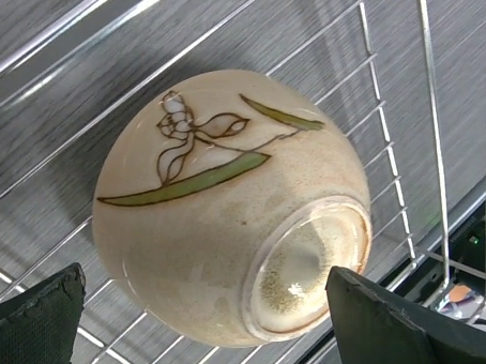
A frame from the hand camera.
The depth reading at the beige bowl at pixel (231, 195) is 5.1 inches.
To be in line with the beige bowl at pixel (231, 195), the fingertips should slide 0.3 inches to the right.
